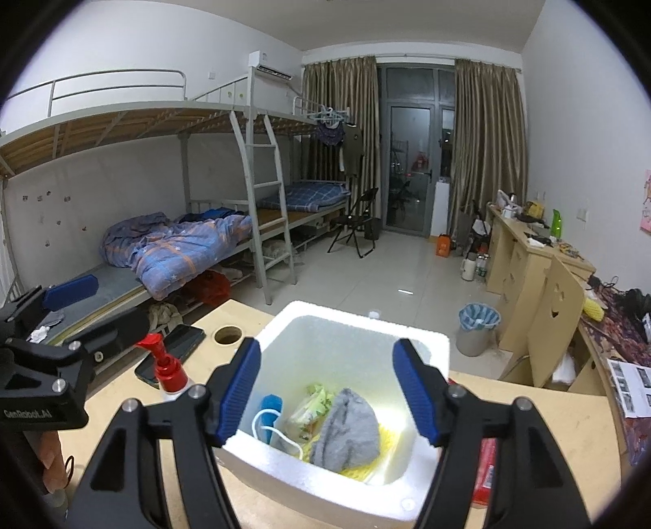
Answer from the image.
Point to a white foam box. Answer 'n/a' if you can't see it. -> 366,321
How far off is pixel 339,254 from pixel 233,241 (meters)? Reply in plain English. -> Looks like 1.43 metres.
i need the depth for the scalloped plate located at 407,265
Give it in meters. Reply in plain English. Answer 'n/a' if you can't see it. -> n/a
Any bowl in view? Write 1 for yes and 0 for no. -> 0
